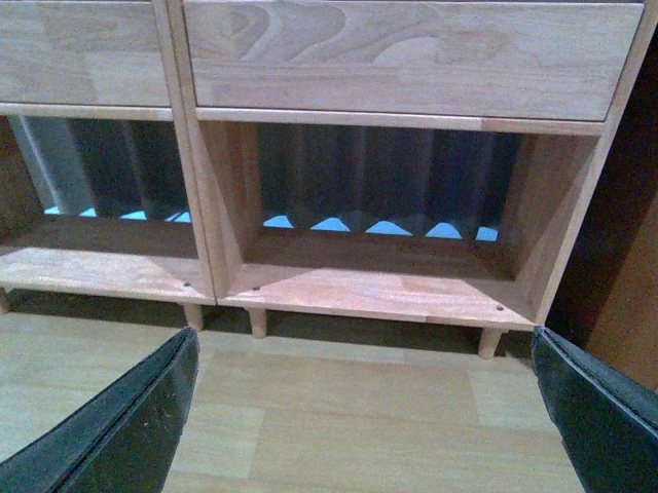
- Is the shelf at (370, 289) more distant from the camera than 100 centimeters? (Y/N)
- N
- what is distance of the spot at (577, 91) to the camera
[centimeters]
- 49.8 centimeters
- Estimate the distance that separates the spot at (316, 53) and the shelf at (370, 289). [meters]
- 0.449 meters
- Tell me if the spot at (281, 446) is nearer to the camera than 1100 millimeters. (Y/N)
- Y
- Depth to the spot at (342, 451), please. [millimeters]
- 639 millimeters
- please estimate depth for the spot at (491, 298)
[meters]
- 0.777 meters
